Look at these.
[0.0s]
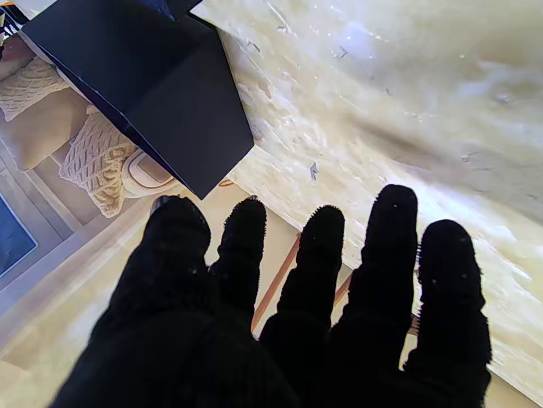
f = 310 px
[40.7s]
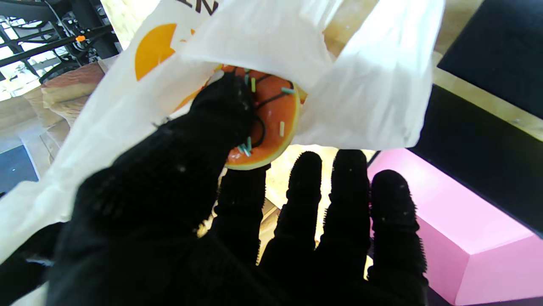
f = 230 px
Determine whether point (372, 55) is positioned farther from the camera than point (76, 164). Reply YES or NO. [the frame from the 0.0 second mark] NO
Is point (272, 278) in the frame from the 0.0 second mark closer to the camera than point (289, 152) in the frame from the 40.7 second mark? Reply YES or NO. NO
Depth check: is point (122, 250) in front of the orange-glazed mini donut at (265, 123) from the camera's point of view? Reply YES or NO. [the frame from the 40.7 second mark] YES
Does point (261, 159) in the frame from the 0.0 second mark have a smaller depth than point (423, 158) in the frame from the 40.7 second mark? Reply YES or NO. NO
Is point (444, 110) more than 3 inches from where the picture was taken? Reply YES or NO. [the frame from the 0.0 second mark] YES
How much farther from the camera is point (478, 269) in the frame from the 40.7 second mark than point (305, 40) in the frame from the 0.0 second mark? 2.2 inches
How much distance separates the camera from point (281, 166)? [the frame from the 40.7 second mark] about 15.3 inches
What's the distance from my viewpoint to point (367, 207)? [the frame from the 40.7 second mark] about 4.6 inches
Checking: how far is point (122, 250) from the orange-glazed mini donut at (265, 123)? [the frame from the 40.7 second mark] about 2.8 inches
